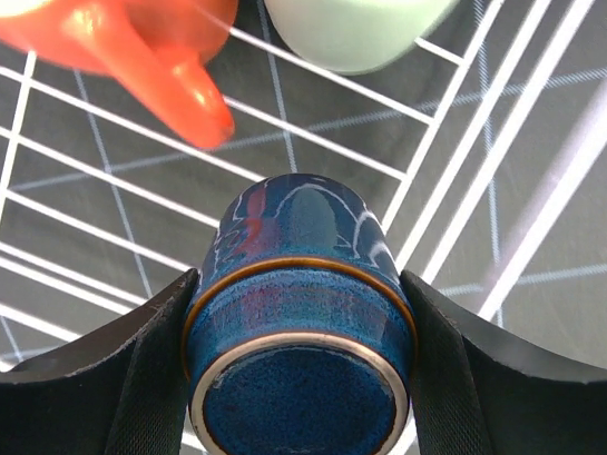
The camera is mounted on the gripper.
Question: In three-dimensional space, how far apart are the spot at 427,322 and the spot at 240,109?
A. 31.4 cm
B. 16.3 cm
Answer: B

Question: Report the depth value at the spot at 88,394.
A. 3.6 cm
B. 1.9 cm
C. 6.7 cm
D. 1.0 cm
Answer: C

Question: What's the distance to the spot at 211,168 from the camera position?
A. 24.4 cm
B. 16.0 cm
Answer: A

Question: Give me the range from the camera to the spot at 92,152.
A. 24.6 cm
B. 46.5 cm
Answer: A

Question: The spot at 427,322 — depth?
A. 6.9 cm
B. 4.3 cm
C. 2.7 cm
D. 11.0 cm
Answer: D

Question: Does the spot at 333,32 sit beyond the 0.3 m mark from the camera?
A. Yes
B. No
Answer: B

